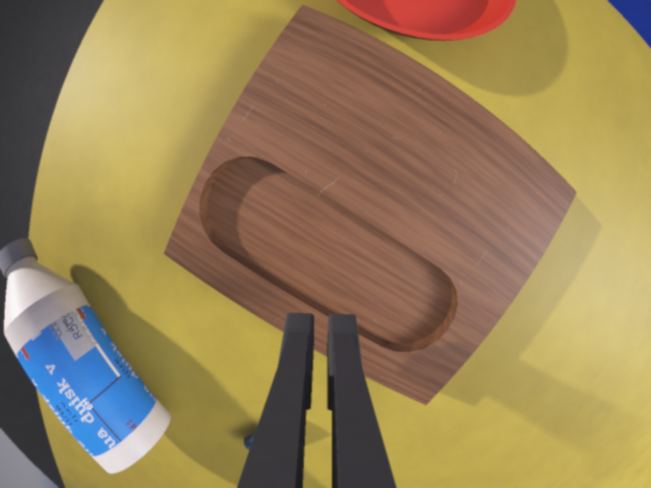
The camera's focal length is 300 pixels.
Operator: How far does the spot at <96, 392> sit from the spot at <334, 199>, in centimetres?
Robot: approximately 16.6 centimetres
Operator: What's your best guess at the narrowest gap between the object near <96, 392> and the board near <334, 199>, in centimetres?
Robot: approximately 7.8 centimetres
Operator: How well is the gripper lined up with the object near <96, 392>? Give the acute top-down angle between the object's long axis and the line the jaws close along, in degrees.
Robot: approximately 56 deg
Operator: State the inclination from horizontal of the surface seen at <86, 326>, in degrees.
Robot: approximately 79 deg
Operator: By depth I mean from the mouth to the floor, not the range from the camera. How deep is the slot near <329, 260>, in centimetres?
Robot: approximately 0.8 centimetres
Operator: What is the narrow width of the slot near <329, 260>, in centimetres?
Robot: approximately 4.4 centimetres
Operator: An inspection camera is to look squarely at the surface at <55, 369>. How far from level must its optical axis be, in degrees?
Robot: approximately 50 deg
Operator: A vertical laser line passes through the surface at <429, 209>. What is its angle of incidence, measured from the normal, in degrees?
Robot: approximately 0 deg
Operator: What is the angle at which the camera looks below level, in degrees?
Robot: approximately 77 deg
